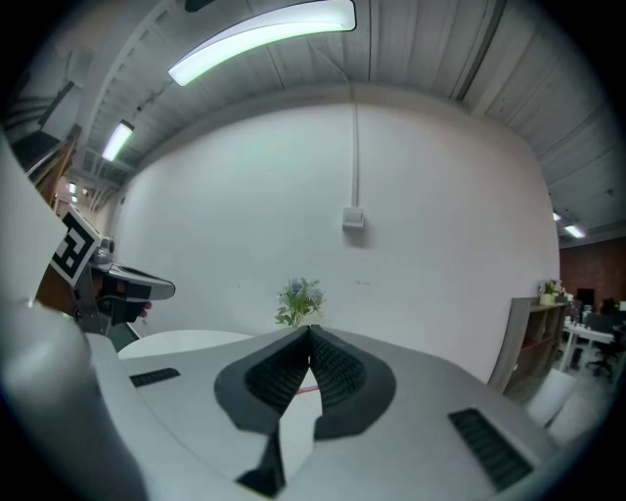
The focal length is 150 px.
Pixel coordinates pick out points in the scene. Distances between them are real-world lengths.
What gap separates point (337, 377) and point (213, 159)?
1277 mm

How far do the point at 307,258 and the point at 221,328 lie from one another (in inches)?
23.35

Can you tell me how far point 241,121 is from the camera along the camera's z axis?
846 mm

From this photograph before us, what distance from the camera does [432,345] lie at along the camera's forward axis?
476mm

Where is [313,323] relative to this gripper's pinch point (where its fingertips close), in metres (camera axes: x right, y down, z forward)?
(0.010, 0.251, 0.480)

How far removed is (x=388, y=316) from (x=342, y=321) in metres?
0.191

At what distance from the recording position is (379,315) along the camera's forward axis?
0.545 meters

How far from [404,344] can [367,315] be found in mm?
219

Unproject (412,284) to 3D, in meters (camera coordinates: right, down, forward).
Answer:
(0.413, 0.135, 0.537)

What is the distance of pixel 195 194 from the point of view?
81.6 cm

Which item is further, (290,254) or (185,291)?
(185,291)

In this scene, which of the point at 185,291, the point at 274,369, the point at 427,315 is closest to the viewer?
the point at 274,369

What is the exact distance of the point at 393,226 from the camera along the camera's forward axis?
579 mm

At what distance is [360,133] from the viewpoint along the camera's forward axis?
65.8cm

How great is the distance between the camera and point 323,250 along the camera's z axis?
62.0cm

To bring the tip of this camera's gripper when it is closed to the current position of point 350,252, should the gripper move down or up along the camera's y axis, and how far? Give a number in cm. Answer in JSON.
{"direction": "up", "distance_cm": 4.7}

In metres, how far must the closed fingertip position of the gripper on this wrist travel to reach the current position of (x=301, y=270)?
0.521

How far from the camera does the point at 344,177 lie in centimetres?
64.2

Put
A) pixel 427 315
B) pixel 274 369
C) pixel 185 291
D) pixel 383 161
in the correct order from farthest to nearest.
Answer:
pixel 185 291 → pixel 383 161 → pixel 427 315 → pixel 274 369

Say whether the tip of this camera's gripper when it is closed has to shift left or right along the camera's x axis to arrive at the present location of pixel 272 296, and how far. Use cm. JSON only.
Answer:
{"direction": "left", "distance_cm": 17.3}

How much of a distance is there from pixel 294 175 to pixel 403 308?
78.7cm

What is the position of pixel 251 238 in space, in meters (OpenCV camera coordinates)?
(-0.297, -0.065, 0.688)

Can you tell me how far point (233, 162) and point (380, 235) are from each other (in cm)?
94.9

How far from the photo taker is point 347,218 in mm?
576

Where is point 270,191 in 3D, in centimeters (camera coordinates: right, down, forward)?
(-21.4, -30.6, 70.2)

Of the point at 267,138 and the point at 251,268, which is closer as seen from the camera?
the point at 251,268

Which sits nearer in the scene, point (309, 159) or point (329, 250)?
point (329, 250)
